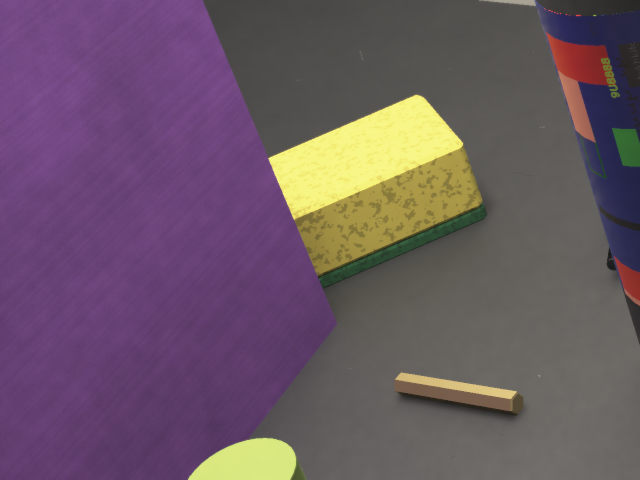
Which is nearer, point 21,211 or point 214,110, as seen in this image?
point 21,211

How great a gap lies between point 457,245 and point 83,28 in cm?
21.6

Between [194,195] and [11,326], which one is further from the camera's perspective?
[194,195]

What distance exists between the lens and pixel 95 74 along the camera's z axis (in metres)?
0.516

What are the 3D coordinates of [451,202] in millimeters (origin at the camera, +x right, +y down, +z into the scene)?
(59, -17, 658)

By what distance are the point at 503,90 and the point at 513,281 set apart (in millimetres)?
190

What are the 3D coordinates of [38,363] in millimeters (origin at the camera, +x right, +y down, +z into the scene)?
(-94, 41, 492)

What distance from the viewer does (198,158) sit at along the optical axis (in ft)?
1.839

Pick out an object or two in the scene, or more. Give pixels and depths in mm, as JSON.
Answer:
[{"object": "sponge", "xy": [378, 189], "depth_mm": 648}]

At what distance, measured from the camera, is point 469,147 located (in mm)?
733

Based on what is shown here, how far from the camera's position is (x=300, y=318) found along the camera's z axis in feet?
2.007

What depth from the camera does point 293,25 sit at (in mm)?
979

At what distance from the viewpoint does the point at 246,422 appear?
1.908 feet

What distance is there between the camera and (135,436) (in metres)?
0.530

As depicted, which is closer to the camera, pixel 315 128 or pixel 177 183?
pixel 177 183

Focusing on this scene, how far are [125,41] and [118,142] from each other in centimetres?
3.7

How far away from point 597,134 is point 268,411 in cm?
19.9

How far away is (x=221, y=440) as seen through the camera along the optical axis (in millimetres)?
569
